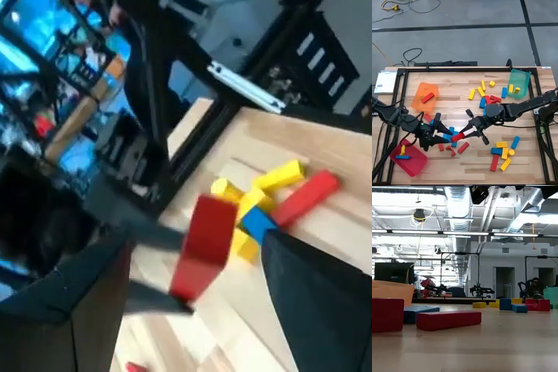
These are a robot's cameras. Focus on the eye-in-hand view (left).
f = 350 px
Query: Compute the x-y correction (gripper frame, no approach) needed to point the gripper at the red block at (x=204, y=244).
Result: right by 0.1 inches, then down by 0.3 inches
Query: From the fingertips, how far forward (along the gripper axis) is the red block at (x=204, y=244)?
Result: approx. 0.5 inches
